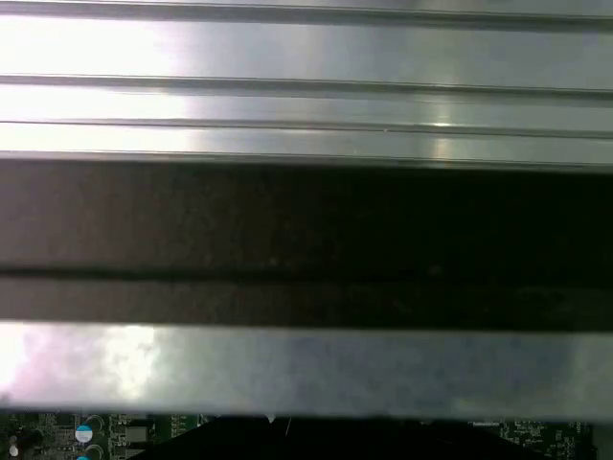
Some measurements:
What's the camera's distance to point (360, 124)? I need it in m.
Around 0.204 m.

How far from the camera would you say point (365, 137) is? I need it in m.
Close to 0.205 m.

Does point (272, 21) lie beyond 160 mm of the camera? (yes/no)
yes

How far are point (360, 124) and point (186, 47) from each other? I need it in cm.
Around 10.1 cm, point to point.

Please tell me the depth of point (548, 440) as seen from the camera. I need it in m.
That's 0.177 m.

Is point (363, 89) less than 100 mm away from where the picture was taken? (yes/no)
no

